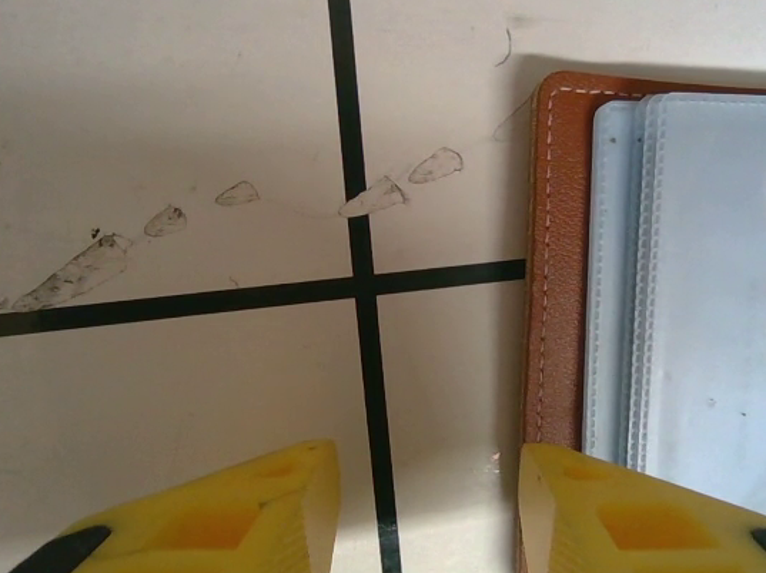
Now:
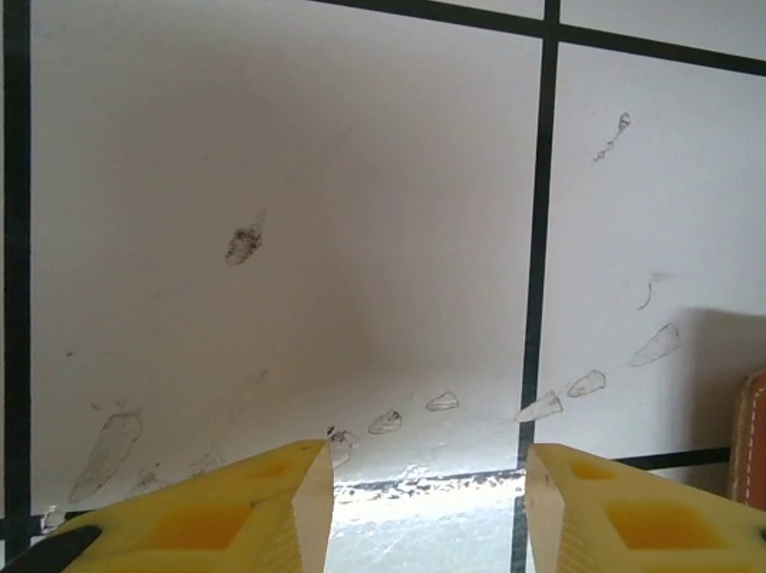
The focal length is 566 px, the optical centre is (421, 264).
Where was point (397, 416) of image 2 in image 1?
[179, 214]
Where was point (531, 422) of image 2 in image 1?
[363, 217]
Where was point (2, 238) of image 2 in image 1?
out of view
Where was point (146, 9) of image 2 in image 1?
out of view
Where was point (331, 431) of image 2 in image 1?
[96, 234]
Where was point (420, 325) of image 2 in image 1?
[190, 99]
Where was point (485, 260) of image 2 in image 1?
[265, 10]
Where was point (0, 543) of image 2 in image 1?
out of view
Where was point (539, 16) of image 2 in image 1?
out of view
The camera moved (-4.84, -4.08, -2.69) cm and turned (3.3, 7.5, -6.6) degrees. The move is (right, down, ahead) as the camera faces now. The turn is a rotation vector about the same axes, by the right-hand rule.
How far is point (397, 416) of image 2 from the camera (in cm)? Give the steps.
Same point in image 1: (179, 214)
Lens distortion: small
Without the rotation = (179, 214) rotated by (-3.3, -7.5, 6.6) degrees = (93, 211)
Parallax in x = 93 - 397 = -304 px
Pixels from centre = 93 - 421 = -328 px
Depth = (focal length * move right - pixels from centre * move ahead) / parallax = (566 * (-4.84) - (-328) * (-2.69)) / (-304) = (-2739.44 - 882.32) / (-304) = -3621.76 / (-304) = 11.9 cm
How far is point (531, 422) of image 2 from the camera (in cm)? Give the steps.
Same point in image 1: (363, 217)
Lens distortion: small
Without the rotation = (363, 217) rotated by (-3.3, -7.5, 6.6) degrees = (291, 238)
Parallax in x = 291 - 531 = -240 px
Pixels from centre = 291 - 421 = -130 px
Depth = (focal length * move right - pixels from centre * move ahead) / parallax = (566 * (-4.84) - (-130) * (-2.69)) / (-240) = (-2739.44 - 349.7) / (-240) = -3089.14 / (-240) = 12.9 cm
